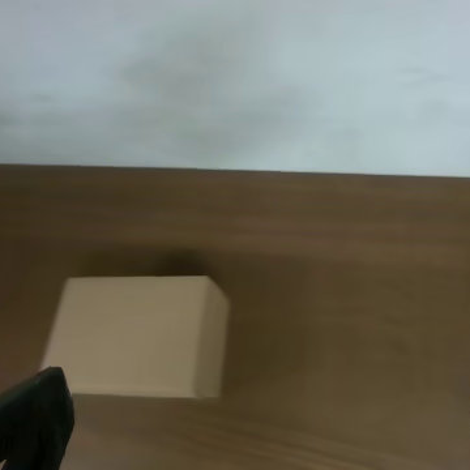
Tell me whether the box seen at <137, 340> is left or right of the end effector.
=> Left.
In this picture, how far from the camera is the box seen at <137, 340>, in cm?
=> 49.7 cm.
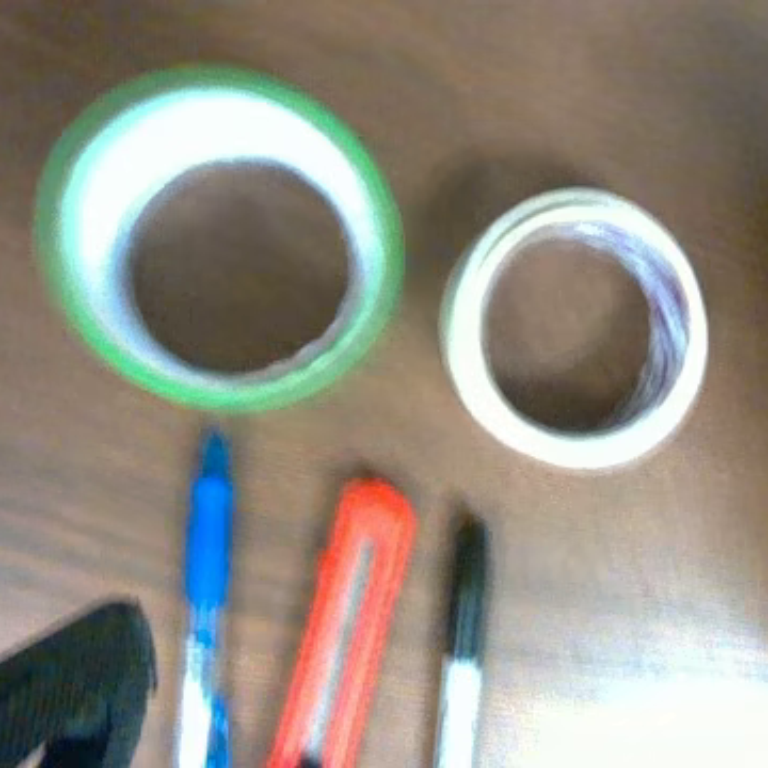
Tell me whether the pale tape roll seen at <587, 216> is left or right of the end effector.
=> Right.
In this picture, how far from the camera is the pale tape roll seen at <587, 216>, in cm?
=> 24.9 cm.
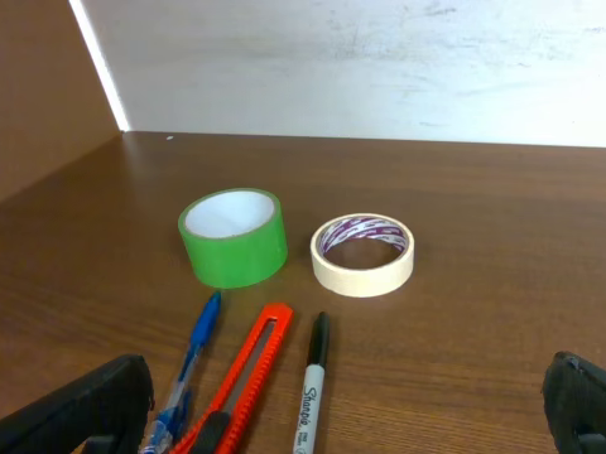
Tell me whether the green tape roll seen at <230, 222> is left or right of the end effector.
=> Left.
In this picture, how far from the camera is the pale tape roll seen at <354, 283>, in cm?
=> 32.9 cm.
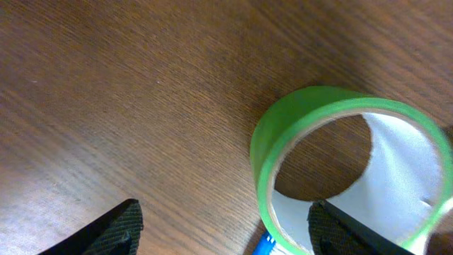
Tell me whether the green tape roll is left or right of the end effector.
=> Right.
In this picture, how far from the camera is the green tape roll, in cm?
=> 11.3 cm.
